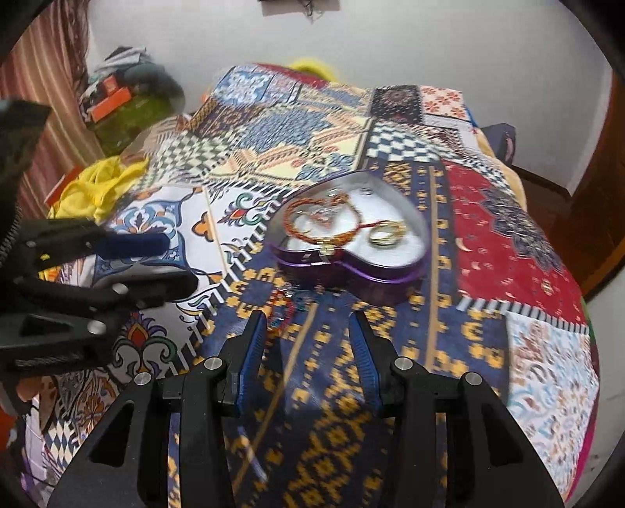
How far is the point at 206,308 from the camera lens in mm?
150

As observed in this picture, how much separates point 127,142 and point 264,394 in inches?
66.20

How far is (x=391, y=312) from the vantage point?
0.131 metres

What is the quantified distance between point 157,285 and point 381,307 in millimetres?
125

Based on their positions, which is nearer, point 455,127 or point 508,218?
point 508,218

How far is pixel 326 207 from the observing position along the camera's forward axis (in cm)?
16.5

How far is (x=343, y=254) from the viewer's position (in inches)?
4.89

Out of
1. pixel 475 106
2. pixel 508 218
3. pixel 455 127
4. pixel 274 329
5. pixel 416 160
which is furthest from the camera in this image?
pixel 475 106

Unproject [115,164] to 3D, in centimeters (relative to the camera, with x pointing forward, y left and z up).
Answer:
(50.0, 55.0, 27.3)

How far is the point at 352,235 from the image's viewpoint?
0.435ft

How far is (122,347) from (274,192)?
7.30 inches

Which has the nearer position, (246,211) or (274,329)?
(274,329)

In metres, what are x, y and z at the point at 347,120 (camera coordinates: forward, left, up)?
(0.289, -0.059, 0.190)

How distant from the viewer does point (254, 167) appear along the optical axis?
0.247 metres

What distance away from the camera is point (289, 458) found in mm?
86

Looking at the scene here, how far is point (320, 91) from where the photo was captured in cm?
53.3

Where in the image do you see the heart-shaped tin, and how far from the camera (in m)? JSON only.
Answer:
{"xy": [353, 269], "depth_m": 0.126}

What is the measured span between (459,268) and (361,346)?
98 mm

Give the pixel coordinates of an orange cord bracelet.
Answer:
(312, 224)
